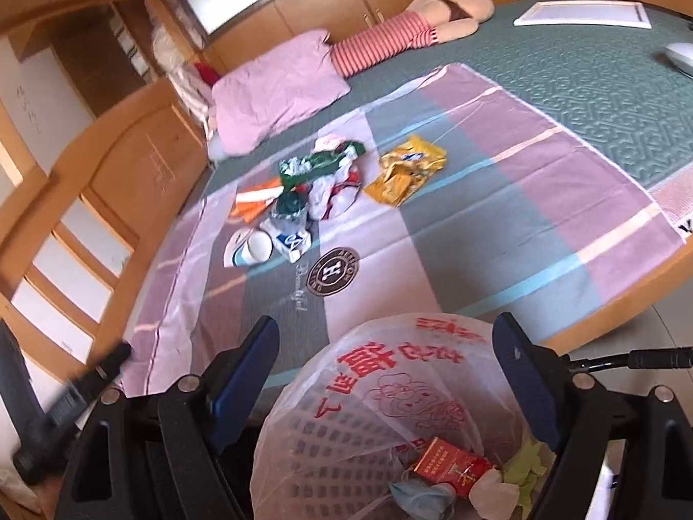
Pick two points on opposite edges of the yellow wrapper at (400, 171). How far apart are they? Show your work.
Actual size ≈ 12.0 cm
Edge pixels: (371, 197), (432, 144)
Size in the image = sqrt((432 - 371)^2 + (197 - 144)^2) = 81 px
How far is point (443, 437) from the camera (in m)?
0.322
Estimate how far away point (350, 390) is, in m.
0.273
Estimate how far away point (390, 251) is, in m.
0.392
